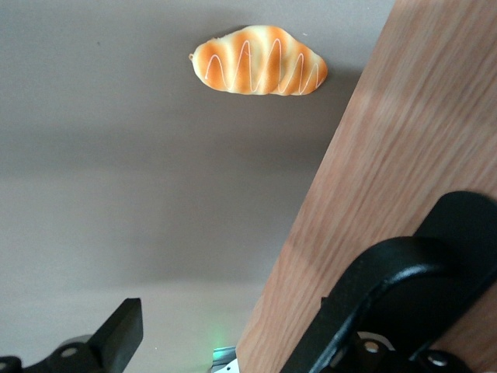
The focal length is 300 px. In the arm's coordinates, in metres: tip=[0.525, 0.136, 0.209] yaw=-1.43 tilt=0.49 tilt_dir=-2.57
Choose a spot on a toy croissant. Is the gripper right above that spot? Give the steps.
Toy croissant: pixel (258, 60)
Where the gripper would land: (196, 130)
Gap right in the picture ≈ 0.060 m
Gap up in the picture ≈ 0.077 m
Picture right, in the arm's axes = (cos(yaw), sin(yaw)) = (cos(-1.43), sin(-1.43)) = (0.140, -0.990)
Picture up, in the arm's axes = (-sin(yaw), cos(yaw)) = (0.990, 0.140)
Move = gap right · picture right + gap up · picture up = 0.060 · (0.140, -0.990) + 0.077 · (0.990, 0.140) = (0.085, -0.049) m
Goal = tip + move = (0.525, 0.136) + (0.085, -0.049) = (0.610, 0.087) m
Distance to move = √(0.085² + (-0.049)²) = 0.098 m
Lined up (within 0.02 m)? 0.098 ≥ 0.02, so no
